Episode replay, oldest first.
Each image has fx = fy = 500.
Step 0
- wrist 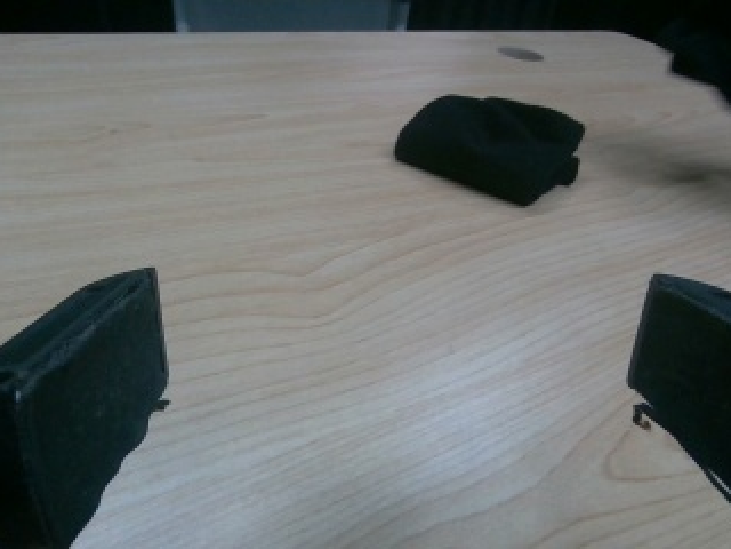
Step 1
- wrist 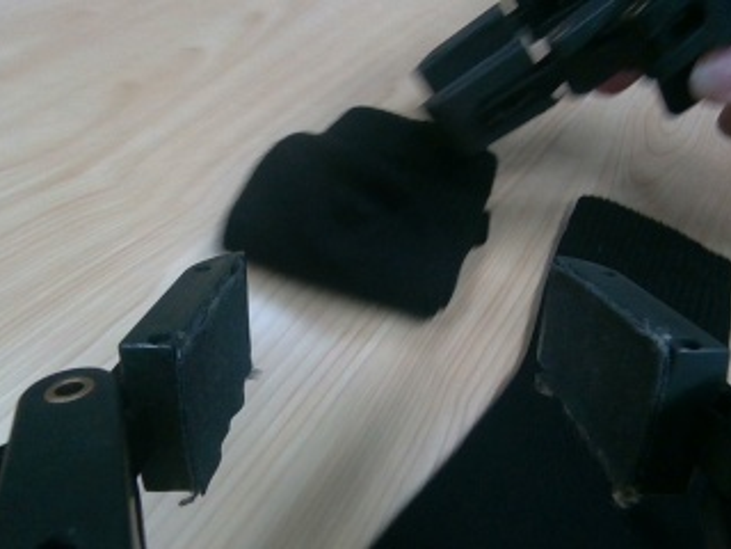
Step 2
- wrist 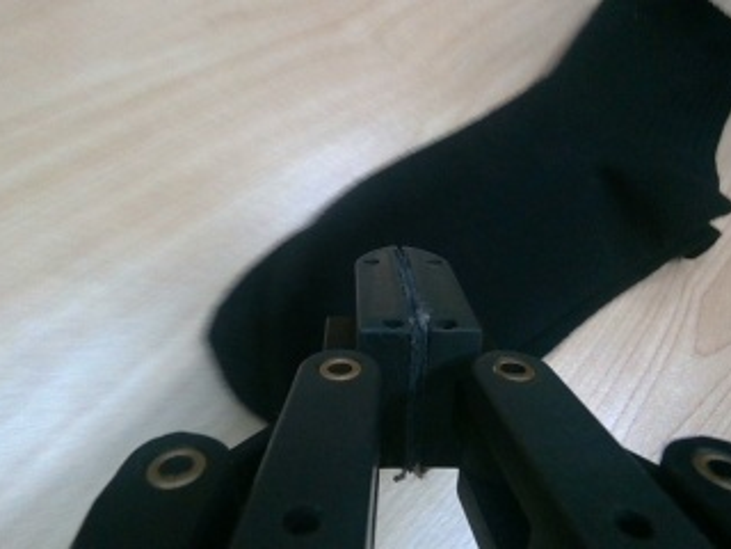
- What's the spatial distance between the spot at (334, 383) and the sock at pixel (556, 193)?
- 6 in
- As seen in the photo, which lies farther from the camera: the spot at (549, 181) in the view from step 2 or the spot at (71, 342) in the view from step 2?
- The spot at (549, 181) in the view from step 2
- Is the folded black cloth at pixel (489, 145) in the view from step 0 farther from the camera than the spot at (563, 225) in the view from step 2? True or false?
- True
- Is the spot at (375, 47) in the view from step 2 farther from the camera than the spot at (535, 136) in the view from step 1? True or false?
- False
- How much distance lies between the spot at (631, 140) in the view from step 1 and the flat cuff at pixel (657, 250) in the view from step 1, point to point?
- 3 in
